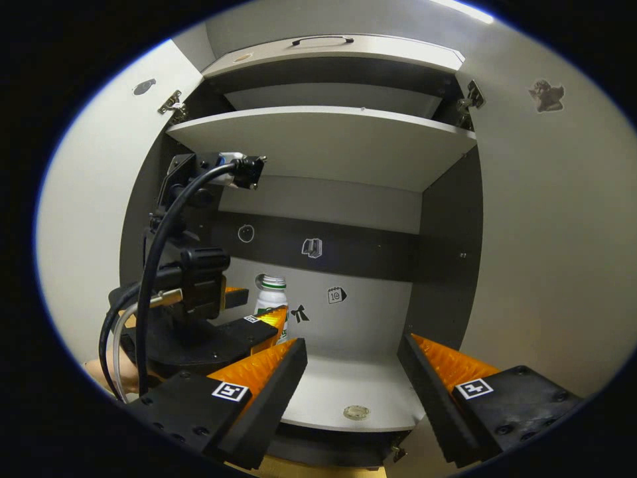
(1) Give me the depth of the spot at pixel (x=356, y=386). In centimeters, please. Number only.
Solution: 27.2
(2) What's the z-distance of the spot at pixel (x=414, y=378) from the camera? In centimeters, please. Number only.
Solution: 9.4
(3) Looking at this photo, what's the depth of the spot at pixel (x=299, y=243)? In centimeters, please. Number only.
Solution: 43.5
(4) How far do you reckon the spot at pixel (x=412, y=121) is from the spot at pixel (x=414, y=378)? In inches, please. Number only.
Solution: 10.9
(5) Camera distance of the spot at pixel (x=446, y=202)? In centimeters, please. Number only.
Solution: 27.9
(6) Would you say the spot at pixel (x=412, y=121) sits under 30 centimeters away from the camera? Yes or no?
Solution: Yes.
